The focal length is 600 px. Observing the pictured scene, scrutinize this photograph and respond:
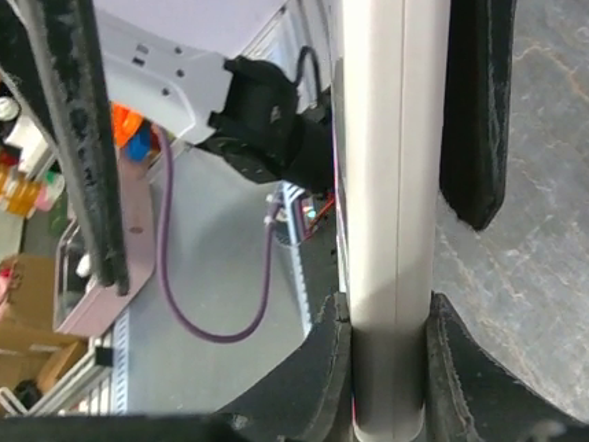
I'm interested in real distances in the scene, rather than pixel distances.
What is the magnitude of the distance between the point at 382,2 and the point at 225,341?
588 mm

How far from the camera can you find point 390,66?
3.49 inches

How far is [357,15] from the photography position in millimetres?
86

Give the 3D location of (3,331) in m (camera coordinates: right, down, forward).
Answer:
(-1.248, 0.488, 2.831)

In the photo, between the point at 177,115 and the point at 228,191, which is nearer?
the point at 177,115

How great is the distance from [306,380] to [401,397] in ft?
0.124

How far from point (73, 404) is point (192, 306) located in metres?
0.327

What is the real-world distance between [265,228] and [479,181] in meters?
0.532

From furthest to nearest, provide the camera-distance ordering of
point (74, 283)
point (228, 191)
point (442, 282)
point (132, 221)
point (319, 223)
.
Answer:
point (74, 283)
point (132, 221)
point (228, 191)
point (319, 223)
point (442, 282)

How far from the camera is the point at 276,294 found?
23.83 inches

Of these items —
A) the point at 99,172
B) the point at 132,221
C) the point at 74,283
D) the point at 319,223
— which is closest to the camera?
the point at 99,172

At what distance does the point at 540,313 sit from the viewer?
36.7 cm

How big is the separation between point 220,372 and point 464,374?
582mm

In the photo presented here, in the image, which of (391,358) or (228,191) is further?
(228,191)

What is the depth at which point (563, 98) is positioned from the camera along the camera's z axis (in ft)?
1.322

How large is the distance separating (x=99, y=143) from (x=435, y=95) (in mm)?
55

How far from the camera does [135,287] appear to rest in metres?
0.860

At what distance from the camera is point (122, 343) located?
0.858 metres

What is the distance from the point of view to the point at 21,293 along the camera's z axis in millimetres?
2851

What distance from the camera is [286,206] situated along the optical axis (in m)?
0.634

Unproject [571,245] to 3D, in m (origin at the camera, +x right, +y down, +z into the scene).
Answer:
(0.181, 0.016, 0.363)

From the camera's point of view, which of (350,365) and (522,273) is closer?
(350,365)

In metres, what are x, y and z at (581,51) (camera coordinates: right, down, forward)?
(0.207, -0.124, 0.403)
